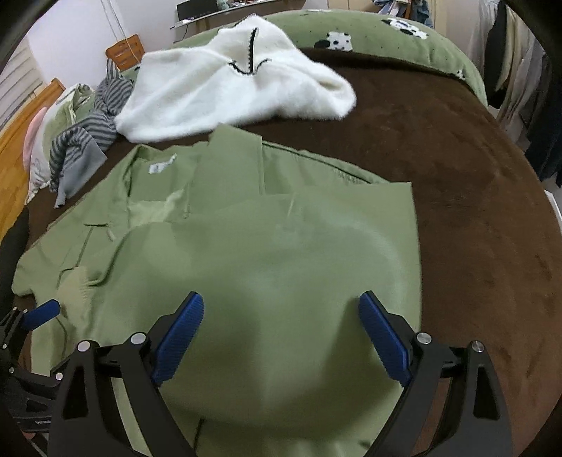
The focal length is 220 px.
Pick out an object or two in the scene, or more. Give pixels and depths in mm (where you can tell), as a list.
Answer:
- brown bed cover (457,197): 184 mm
- green duvet (386,35)

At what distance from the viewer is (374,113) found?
279mm

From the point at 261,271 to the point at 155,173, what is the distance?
9.46 inches

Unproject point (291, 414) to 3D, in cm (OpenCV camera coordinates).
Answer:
(0.8, 11.6, 10.1)

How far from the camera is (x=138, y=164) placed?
11.22 inches

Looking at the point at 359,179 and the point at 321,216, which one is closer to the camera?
the point at 321,216

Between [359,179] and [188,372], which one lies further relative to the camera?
[359,179]

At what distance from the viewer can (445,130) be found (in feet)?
0.782

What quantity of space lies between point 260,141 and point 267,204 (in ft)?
0.359

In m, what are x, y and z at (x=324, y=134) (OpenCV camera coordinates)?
(0.061, -0.133, 0.267)

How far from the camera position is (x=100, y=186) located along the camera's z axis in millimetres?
281

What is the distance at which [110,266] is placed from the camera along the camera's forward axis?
16.8 centimetres

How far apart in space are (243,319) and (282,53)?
0.486 m

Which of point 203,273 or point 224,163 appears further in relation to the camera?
point 224,163

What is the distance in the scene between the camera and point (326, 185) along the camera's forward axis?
0.209 meters

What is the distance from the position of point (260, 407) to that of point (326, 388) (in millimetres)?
45

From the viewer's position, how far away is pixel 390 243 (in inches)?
5.81

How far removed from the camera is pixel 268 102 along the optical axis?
11.09 inches
